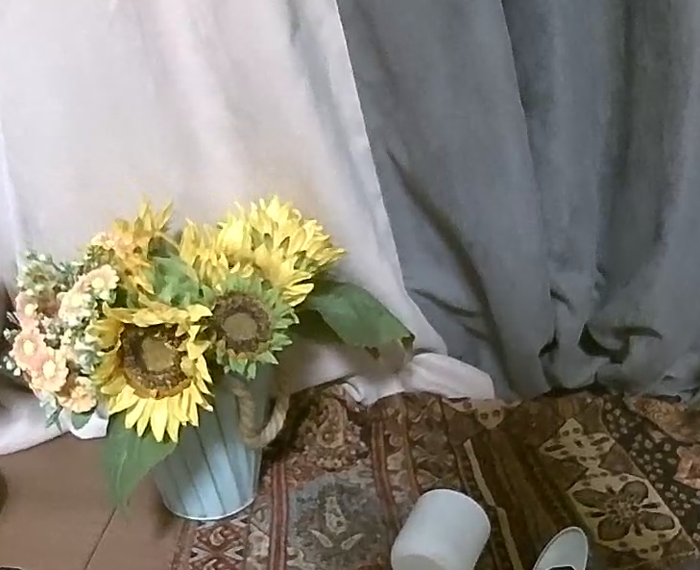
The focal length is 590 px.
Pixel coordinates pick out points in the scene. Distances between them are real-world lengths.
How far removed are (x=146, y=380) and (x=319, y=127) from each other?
27.2 cm

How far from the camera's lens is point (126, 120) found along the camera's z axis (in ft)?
1.649

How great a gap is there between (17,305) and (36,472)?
296mm

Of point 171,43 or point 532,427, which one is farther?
point 532,427

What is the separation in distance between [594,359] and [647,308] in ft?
0.374

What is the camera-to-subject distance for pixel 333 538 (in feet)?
1.569

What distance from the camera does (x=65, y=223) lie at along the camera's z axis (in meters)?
0.512

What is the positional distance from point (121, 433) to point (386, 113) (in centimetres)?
38.5

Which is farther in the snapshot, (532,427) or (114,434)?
(532,427)

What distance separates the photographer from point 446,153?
53.5 centimetres

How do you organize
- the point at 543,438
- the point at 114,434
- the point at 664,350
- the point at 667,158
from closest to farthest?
the point at 114,434 → the point at 667,158 → the point at 664,350 → the point at 543,438

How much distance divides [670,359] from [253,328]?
444 mm

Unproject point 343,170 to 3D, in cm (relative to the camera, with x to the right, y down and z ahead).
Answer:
(-0.5, -10.7, 54.5)

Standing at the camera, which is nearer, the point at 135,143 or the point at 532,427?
the point at 135,143

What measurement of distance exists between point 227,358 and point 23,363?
14.3cm

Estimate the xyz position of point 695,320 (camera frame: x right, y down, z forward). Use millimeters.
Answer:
(368, 20, 551)

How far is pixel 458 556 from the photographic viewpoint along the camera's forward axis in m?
0.400

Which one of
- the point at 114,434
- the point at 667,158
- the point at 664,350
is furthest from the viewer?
the point at 664,350

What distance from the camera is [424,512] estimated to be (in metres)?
0.426

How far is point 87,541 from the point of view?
0.465m

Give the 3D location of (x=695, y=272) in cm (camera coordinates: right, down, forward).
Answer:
(34.2, -2.8, 51.5)

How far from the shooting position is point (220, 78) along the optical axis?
50.9 cm

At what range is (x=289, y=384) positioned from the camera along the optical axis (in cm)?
61.0
